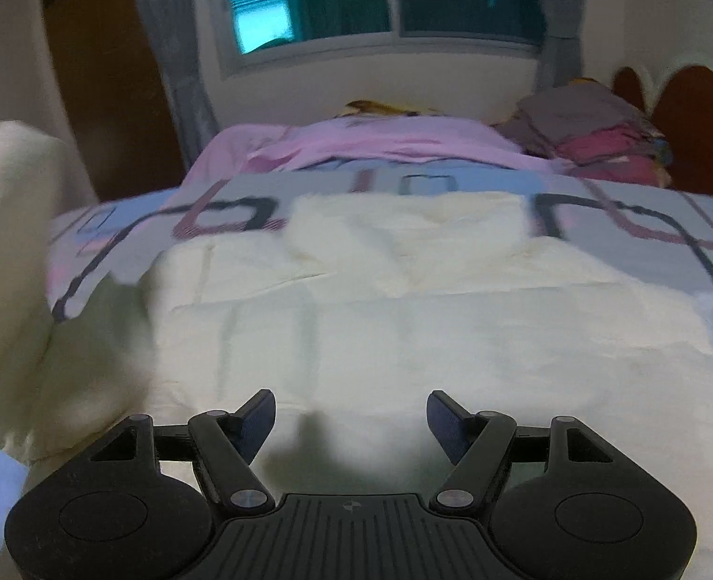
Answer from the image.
**Question:** Locate a pink blanket and estimate the distance from the camera (centimeters).
**Answer:** (376, 142), 60.0 cm

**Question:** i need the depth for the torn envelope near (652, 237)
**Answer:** I can't find the torn envelope in this picture.

**Question:** Find the patterned bedspread. Give the pixel, then the depth in centimeters.
**Answer:** (173, 218), 44.1 cm

